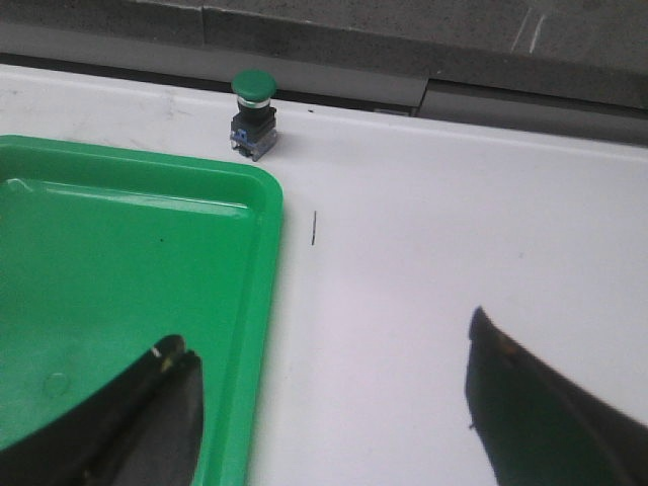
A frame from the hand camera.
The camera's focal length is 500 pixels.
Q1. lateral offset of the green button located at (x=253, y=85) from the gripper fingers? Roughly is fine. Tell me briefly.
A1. Approximately 6 cm left.

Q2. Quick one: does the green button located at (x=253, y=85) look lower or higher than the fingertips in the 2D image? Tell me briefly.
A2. In the 2D image, the green button located at (x=253, y=85) appears higher than the fingertips.

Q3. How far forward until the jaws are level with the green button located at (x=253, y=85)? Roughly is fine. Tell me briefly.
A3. 35 cm more.

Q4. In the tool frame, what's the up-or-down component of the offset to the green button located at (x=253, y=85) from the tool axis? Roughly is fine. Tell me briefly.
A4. Shift 4 cm up to line up.

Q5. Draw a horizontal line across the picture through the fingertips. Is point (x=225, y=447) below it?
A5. Yes.

